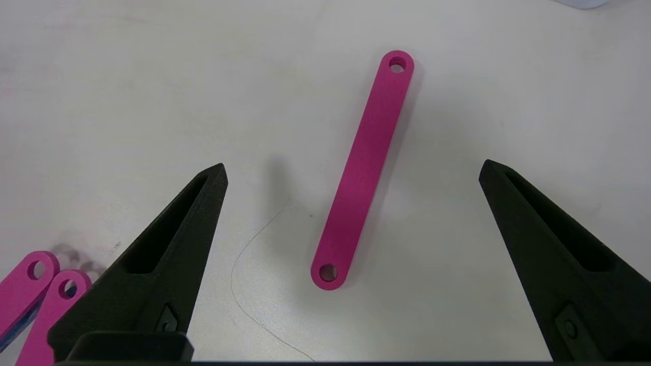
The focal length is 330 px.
Need to know how long the loose pink strip is before moving on.
Approximately 0.128 m

So how far away from us is the loose pink strip in this picture?
Approximately 0.167 m

I'd like to know the width of the loose pink strip.
Approximately 0.018 m

